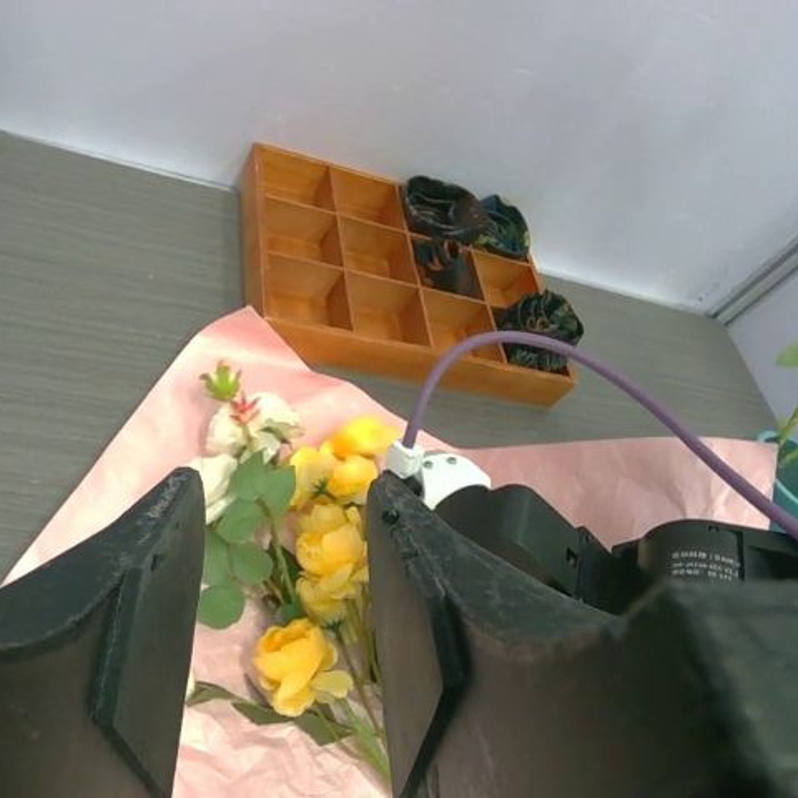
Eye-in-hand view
Question: Does hugging the right side of the frame give less or more clearance from the pink paper seen at column 624, row 486 than hugging the left side?
Answer: Less

Question: If the camera rolled a half turn around its lens axis, which side of the image would the pink paper seen at column 624, row 486 be on, right or left?
Answer: Left

